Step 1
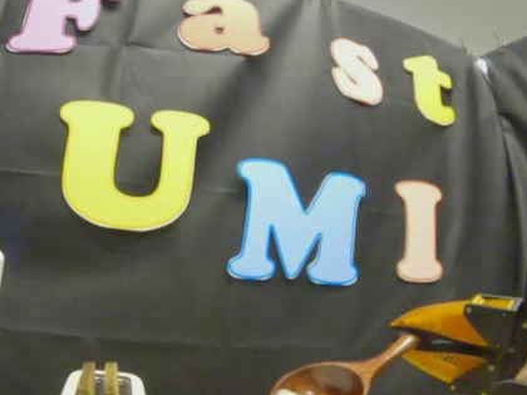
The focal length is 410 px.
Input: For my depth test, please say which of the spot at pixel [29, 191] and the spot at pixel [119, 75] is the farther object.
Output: The spot at pixel [119, 75].
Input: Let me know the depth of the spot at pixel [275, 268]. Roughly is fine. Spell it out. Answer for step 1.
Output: One hundred centimetres.
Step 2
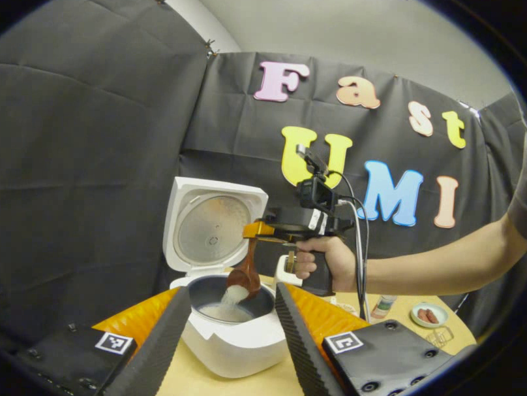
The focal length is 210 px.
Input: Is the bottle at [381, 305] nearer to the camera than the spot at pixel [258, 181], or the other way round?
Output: The bottle at [381, 305].
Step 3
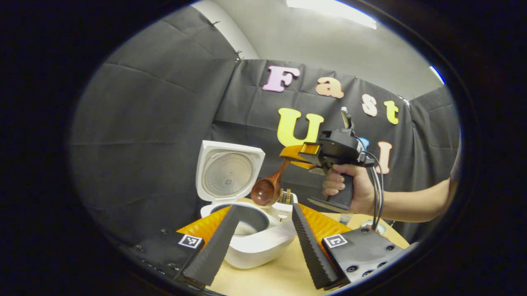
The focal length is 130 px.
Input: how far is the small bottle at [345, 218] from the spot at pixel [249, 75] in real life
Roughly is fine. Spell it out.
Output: One hundred forty-six centimetres.
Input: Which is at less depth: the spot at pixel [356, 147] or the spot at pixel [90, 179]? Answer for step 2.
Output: The spot at pixel [90, 179].
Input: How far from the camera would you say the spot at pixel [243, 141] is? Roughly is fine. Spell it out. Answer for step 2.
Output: One hundred two centimetres.
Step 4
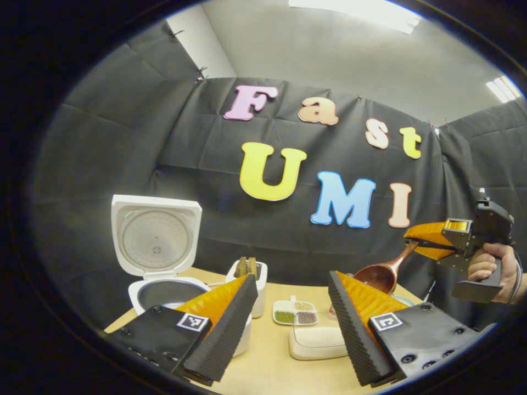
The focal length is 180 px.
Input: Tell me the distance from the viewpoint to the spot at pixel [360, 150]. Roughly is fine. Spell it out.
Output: Ninety centimetres.
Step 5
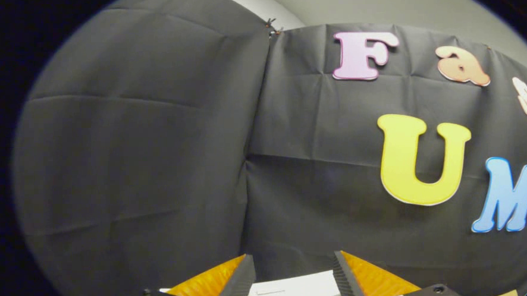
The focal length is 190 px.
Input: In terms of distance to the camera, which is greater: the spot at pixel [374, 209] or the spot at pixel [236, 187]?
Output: The spot at pixel [236, 187].
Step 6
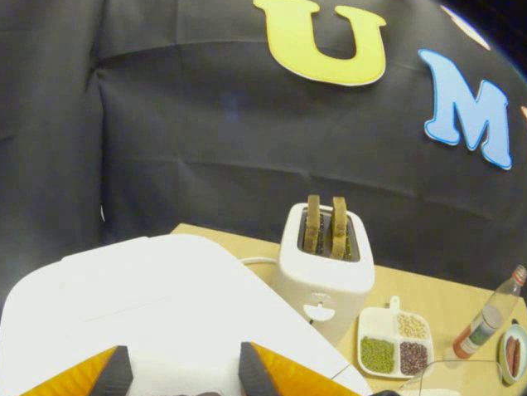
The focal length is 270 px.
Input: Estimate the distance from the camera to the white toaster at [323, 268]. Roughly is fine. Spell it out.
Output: Thirty centimetres.
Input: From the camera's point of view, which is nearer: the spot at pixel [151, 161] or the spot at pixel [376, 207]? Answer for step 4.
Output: The spot at pixel [151, 161].
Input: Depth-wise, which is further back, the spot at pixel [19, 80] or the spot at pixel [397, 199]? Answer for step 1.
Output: The spot at pixel [397, 199].
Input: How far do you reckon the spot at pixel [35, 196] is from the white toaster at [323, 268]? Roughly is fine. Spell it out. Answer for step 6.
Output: Seventy-two centimetres.
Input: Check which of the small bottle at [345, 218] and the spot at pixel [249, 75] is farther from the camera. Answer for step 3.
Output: The spot at pixel [249, 75].
